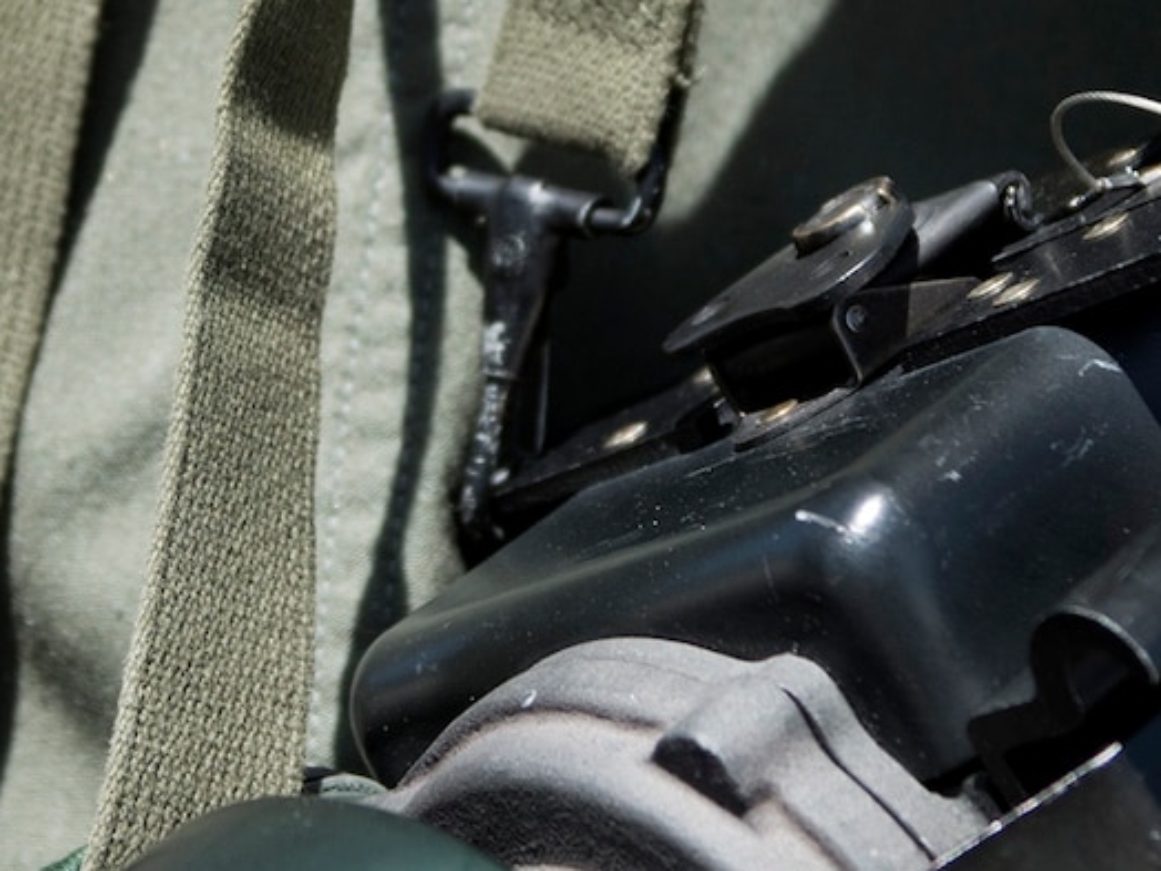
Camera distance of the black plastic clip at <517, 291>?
I'd say 48.4 centimetres.

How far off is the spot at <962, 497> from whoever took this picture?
Somewhere near 43.2 centimetres.

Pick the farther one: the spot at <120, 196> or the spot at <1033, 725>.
The more distant is the spot at <120, 196>.

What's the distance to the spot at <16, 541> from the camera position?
Around 49.2 centimetres.

